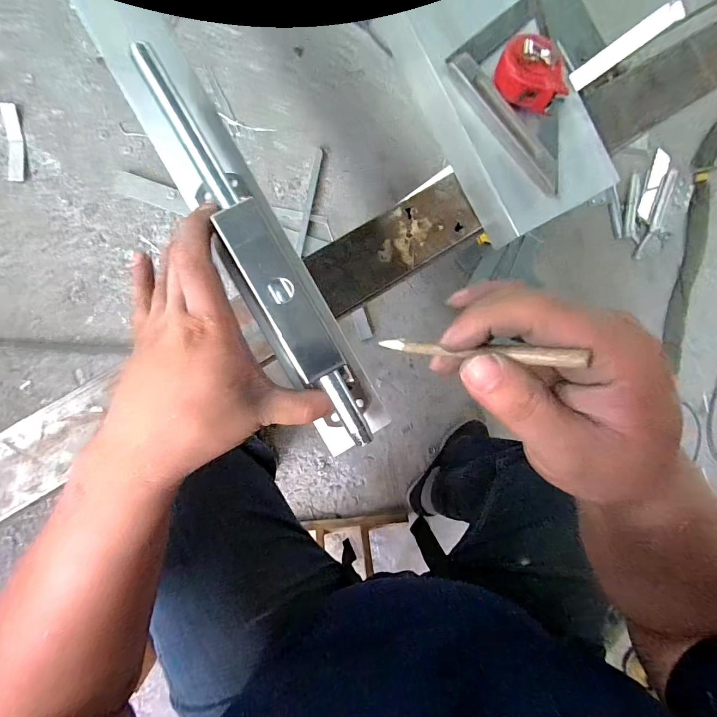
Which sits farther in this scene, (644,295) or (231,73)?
(644,295)

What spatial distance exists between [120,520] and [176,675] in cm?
26.5

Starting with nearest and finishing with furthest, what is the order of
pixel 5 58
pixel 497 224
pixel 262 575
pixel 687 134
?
pixel 262 575, pixel 497 224, pixel 5 58, pixel 687 134

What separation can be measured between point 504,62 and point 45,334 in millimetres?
975

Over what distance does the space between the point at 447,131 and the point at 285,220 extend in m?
0.49

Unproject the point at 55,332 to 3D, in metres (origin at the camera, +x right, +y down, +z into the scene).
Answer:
(-0.678, -0.058, 0.783)

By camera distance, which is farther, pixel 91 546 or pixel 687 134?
pixel 687 134

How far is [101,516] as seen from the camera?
190mm

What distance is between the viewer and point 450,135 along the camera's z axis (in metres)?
0.40

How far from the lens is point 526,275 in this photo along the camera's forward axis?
3.107 feet

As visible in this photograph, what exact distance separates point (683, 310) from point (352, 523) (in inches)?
42.09

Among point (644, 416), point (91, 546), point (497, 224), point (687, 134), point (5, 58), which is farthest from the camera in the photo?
point (687, 134)

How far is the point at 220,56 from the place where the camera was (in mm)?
790

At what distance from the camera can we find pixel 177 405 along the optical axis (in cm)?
19.1

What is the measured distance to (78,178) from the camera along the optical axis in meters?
0.78

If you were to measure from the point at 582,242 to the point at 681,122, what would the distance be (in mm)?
374

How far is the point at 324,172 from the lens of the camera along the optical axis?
2.742 feet

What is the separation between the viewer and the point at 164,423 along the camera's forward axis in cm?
18.9

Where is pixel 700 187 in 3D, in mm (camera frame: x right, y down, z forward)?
(926, -462, 946)

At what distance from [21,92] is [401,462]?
119.3 cm

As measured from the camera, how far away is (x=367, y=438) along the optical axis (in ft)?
0.74

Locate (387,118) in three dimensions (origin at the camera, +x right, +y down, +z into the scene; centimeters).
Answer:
(6.9, -58.2, 84.8)

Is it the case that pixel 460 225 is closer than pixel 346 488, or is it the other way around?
pixel 460 225
